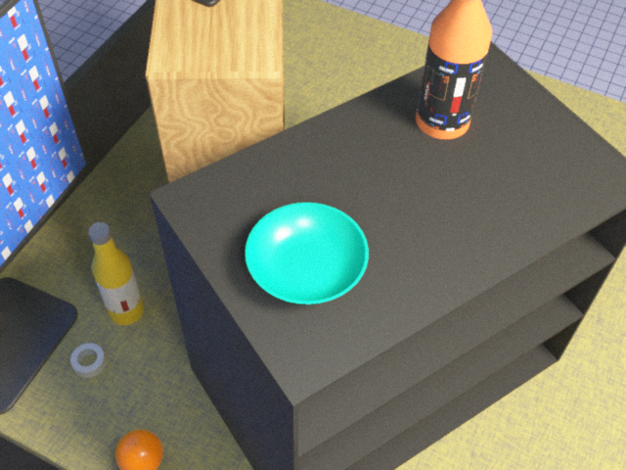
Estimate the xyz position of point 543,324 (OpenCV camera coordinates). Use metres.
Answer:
(0.343, 0.133, 1.185)

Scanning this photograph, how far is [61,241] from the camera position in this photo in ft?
4.758

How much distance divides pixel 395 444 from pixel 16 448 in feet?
2.964

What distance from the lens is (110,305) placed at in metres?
1.300

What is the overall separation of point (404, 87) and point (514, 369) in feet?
1.742

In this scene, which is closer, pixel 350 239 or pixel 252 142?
pixel 350 239

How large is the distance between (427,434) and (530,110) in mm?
526

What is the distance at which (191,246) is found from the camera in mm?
894

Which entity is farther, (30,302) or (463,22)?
(30,302)

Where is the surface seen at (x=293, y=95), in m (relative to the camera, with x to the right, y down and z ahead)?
(-0.040, -0.295, 1.681)

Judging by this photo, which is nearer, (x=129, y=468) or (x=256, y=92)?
(x=256, y=92)

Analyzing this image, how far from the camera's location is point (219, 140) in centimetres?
106.3

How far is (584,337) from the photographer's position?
135.0 cm

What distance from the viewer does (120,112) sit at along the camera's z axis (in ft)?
5.126

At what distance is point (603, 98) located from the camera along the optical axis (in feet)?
5.544

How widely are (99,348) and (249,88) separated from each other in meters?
0.554

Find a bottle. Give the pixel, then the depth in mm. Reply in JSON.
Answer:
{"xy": [114, 277], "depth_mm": 1237}

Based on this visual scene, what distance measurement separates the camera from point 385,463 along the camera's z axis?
121.0cm
